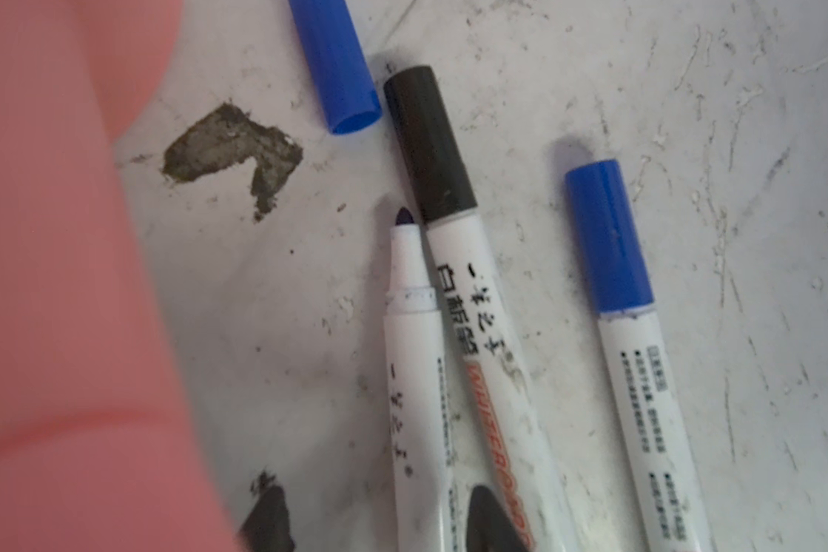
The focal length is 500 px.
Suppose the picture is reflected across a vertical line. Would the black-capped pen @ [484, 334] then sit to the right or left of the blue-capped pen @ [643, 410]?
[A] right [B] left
[A]
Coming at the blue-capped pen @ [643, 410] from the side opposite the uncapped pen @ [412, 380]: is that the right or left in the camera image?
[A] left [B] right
[B]
